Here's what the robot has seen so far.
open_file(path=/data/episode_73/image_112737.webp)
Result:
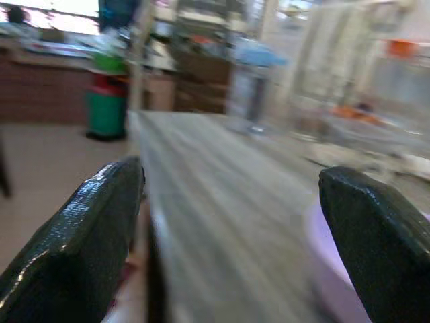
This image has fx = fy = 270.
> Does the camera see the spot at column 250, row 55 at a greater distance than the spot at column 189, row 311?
Yes.
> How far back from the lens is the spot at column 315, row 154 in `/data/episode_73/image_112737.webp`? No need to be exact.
About 490mm.
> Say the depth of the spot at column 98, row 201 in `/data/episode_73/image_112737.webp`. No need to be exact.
About 68mm.
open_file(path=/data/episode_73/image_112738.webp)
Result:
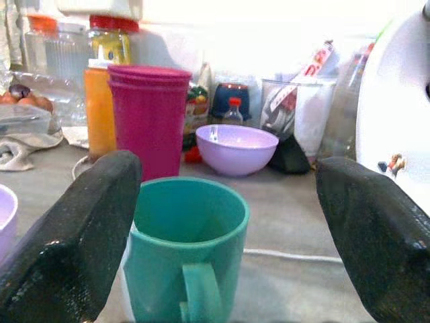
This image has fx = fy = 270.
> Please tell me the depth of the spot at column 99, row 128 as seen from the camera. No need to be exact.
About 405mm.
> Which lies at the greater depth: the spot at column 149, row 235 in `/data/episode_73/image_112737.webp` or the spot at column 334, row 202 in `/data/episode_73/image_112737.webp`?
The spot at column 149, row 235 in `/data/episode_73/image_112737.webp`.
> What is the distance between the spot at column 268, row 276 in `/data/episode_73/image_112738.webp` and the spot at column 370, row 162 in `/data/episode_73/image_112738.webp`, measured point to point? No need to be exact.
About 156mm.
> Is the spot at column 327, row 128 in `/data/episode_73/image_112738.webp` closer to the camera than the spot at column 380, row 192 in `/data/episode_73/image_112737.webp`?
No.
